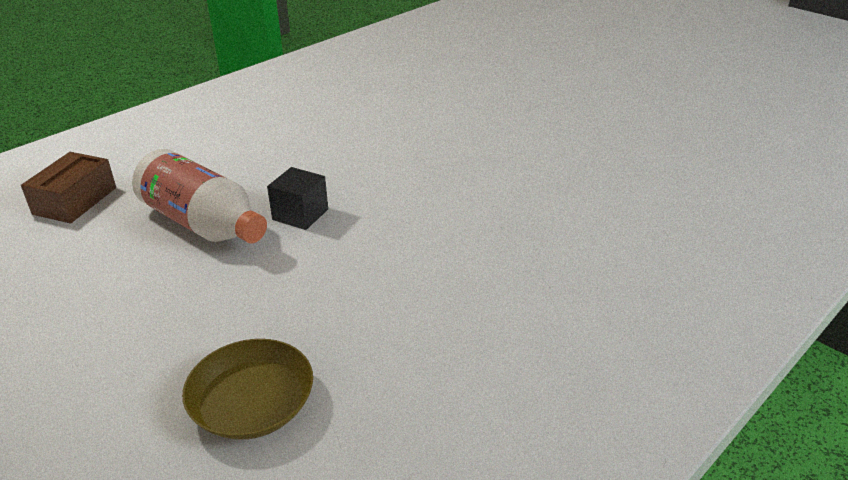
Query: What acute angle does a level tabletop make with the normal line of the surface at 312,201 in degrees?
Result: 0
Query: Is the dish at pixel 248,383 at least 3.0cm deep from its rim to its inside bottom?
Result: no
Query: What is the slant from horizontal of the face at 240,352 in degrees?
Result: 60
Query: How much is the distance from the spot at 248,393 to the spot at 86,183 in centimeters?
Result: 36.0
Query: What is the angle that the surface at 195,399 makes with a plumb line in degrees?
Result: 34
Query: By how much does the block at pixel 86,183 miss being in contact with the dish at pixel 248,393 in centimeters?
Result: 29.6
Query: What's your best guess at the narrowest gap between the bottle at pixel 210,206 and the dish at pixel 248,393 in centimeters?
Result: 13.3
